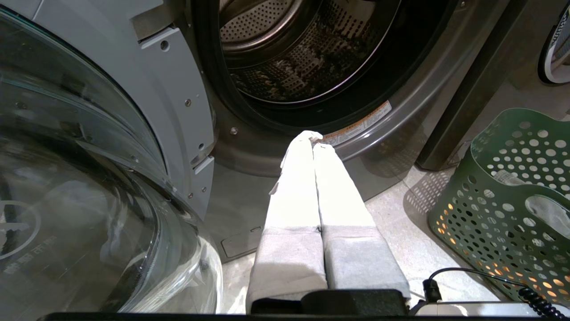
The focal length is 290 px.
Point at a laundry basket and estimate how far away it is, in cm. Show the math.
Pixel: (486, 220)
Edge pixels: (498, 115), (498, 275)
Apparent span = 275 - 115 = 160 px
Real span: about 38.8 cm
Depth = focal length * real span / apparent span = 290 * 38.8 / 160 = 70.3 cm
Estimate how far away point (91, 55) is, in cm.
19.5
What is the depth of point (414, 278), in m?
0.754
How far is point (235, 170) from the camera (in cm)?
50.0
